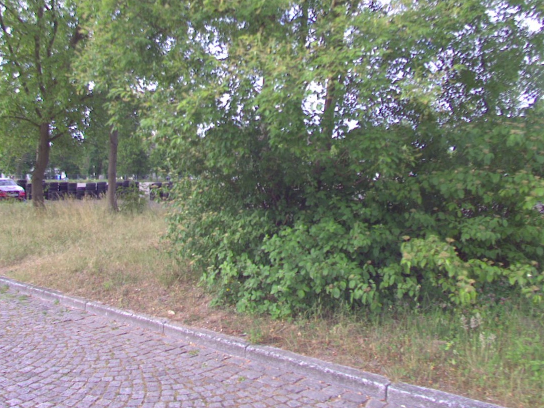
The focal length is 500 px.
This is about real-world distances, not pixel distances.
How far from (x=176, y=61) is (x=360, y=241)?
7.64ft

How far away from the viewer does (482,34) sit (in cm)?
476

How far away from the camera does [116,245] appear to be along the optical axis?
8697 millimetres

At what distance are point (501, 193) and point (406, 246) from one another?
135 cm

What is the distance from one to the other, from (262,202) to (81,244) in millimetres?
4203

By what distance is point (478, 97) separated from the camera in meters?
7.03

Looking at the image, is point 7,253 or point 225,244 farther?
point 7,253

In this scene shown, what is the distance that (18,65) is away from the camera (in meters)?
10.9

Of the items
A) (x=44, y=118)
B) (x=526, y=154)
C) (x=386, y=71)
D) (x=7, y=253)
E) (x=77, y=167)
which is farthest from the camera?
(x=77, y=167)

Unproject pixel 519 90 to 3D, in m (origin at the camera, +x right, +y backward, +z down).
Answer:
(2.64, -5.49, -1.19)

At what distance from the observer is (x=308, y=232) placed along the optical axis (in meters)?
5.68

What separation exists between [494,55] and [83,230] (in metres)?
8.49

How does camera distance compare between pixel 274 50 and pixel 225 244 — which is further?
pixel 225 244

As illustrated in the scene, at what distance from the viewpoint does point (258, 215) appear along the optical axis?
568cm

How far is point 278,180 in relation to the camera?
6.01m

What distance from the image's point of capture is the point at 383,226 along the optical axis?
530cm

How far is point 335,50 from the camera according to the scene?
4.18 metres

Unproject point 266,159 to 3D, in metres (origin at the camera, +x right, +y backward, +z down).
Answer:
(-0.08, -5.99, -0.52)

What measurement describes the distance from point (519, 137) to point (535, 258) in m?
1.28

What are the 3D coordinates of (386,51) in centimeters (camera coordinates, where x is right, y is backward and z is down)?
(95, -415, -123)

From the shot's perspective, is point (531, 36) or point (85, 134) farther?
point (85, 134)

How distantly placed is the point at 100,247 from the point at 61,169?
40.9 ft

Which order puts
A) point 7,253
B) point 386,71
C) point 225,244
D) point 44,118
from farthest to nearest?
point 44,118, point 7,253, point 225,244, point 386,71
